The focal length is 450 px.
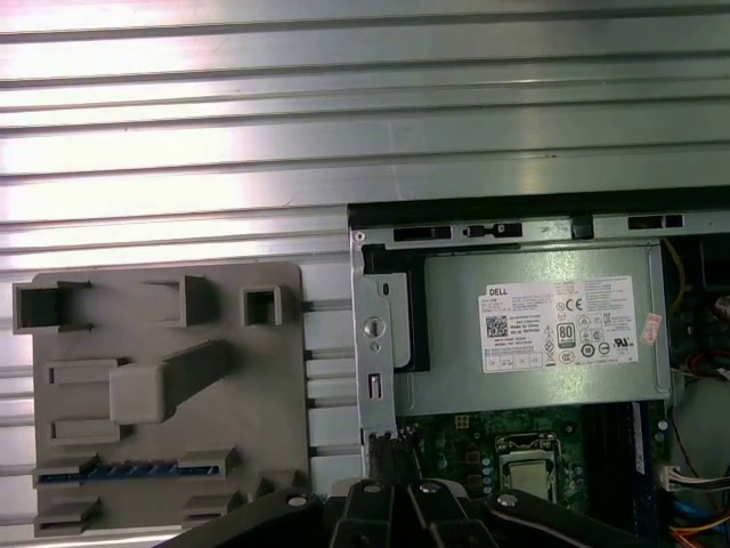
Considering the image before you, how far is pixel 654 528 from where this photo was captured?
0.331 metres

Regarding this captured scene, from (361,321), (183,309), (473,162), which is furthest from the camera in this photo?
(473,162)

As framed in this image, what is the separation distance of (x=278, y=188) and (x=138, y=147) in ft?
0.403

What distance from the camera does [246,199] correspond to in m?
0.375

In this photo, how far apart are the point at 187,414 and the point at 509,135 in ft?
1.161

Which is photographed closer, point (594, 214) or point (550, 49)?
point (594, 214)

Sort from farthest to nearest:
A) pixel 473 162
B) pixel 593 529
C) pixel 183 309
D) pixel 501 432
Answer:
pixel 473 162 → pixel 501 432 → pixel 183 309 → pixel 593 529

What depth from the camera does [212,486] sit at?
14.14 inches

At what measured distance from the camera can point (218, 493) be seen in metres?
0.359

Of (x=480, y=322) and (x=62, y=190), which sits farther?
(x=62, y=190)

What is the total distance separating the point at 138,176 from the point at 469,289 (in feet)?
0.983

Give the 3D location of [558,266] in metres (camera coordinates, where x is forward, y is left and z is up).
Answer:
(0.220, -0.094, 0.006)

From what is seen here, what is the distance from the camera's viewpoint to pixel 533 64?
1.265 feet

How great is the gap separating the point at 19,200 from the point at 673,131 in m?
0.558

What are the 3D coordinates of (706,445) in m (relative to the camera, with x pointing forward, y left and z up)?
(0.369, -0.283, -0.138)

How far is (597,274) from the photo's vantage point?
0.220 meters

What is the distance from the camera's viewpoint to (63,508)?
1.132ft

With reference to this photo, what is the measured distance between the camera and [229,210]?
0.375 metres

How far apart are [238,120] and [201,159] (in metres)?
0.045

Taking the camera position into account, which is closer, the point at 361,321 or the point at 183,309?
the point at 361,321

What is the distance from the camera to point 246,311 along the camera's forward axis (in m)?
0.329

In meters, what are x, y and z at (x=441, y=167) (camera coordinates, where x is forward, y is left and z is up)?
(0.381, -0.065, 0.094)

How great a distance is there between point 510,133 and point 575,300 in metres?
0.213
